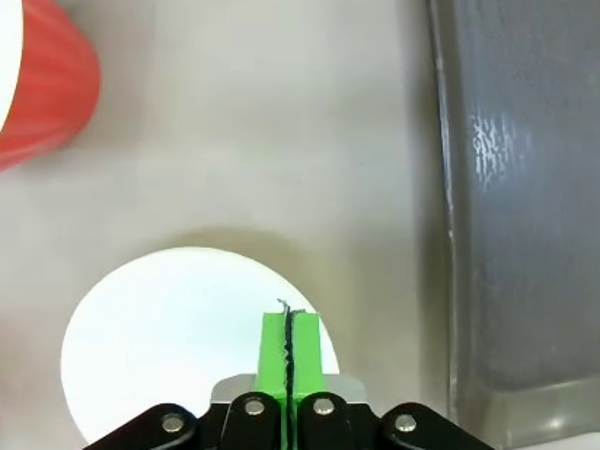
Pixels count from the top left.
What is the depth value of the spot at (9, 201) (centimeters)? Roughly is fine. 24 centimeters.
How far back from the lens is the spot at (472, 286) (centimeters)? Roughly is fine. 24 centimeters.
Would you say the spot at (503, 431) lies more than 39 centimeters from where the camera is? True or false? False.
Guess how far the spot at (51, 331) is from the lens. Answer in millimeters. 249 millimeters.
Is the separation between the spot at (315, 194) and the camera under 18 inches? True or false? True.
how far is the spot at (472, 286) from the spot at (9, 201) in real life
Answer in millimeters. 230 millimeters.
